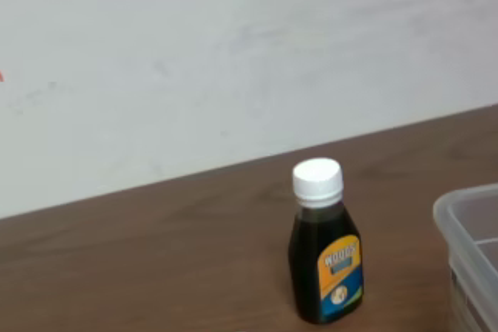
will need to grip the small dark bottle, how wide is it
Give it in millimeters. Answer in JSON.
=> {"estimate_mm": 45}
